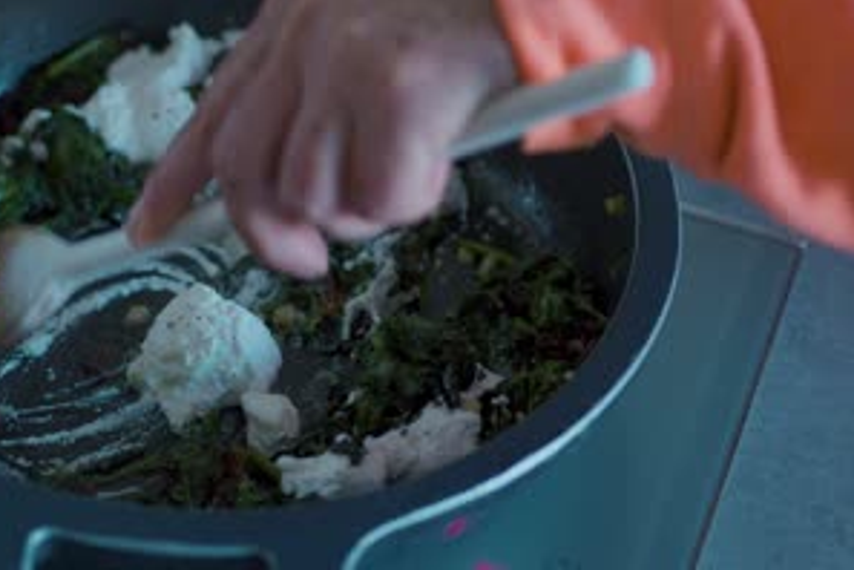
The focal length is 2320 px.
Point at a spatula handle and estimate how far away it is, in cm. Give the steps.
Position in the image: (481, 125)
Opposite edges: (148, 251), (648, 67)
Apparent span = sqrt((648 - 148)^2 + (251 - 67)^2) = 533 px
Actual span ≈ 13.4 cm
Depth = focal length * actual span / apparent span = 2320 * 13.4 / 533 = 58.3 cm
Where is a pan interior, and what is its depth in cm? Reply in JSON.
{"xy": [67, 12], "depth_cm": 87.9}
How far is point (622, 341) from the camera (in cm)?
69.5
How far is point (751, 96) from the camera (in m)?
0.586
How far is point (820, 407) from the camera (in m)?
0.806
